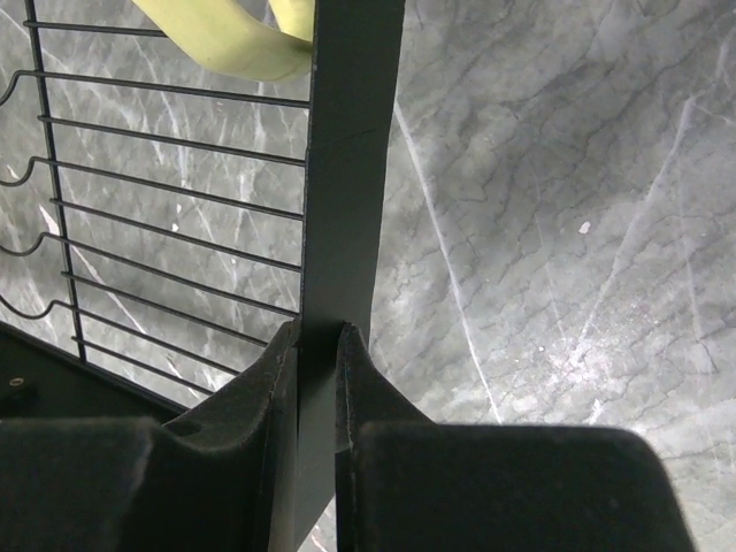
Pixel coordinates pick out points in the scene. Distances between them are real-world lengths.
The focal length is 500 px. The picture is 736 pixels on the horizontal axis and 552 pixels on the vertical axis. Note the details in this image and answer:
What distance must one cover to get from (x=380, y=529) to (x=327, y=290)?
4.24 inches

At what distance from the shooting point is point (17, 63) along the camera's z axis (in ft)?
0.795

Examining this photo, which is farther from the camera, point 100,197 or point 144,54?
point 100,197

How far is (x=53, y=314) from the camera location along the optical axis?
30.2cm

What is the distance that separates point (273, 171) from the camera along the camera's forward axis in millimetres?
208

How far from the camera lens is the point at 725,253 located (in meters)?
0.158

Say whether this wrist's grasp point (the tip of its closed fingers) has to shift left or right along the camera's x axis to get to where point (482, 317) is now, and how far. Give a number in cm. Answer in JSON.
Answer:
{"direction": "right", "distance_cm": 5.8}

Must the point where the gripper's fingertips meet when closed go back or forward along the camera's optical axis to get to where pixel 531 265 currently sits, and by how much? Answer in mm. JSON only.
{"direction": "forward", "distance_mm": 32}

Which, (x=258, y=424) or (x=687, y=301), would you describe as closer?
(x=258, y=424)

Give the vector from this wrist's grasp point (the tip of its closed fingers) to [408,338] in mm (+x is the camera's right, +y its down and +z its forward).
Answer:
(31, 8, 62)

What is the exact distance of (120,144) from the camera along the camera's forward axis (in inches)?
9.24

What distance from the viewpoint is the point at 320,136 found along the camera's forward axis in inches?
4.70

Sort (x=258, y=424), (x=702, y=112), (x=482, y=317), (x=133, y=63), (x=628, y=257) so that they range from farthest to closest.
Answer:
(x=133, y=63) > (x=482, y=317) > (x=628, y=257) > (x=702, y=112) > (x=258, y=424)

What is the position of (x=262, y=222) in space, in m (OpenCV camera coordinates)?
(-0.047, -0.024, 0.218)

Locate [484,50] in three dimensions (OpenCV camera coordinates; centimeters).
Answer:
(3.8, -7.3, 16.3)

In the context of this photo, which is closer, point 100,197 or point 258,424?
point 258,424

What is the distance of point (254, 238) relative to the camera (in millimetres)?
223

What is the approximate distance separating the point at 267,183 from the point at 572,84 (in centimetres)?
12.0

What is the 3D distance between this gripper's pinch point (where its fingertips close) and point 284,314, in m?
0.084

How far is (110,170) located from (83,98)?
0.036 m

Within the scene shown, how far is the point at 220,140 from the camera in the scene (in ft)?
0.697

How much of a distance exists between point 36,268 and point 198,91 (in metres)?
0.175

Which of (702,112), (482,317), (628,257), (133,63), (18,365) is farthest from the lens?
(18,365)

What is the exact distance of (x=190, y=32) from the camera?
0.121 m

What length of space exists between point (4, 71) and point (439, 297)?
0.252 meters

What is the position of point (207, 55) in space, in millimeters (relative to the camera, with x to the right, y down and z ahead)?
(-40, -55, 123)
